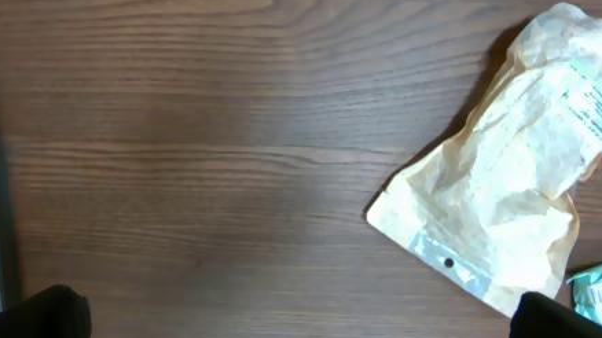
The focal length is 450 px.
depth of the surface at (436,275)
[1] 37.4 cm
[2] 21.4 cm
[1] 37.4 cm
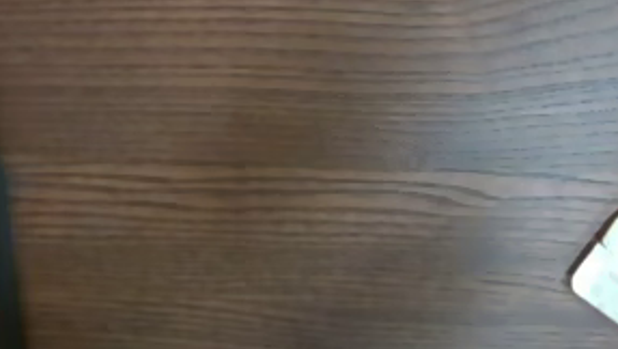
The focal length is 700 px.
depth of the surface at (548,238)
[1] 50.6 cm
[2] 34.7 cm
[2] 34.7 cm
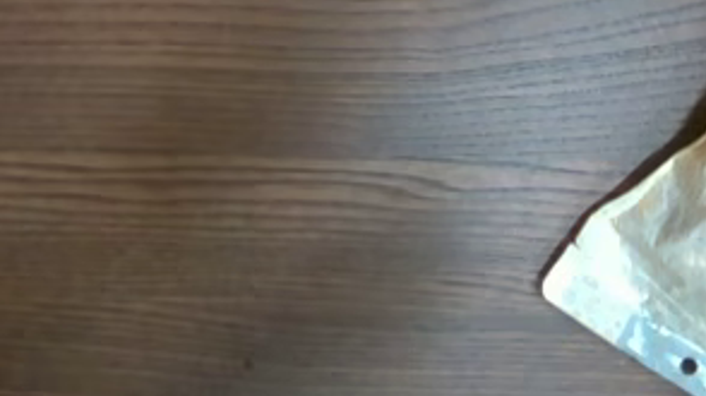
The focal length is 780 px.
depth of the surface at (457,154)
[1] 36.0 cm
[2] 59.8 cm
[1] 36.0 cm
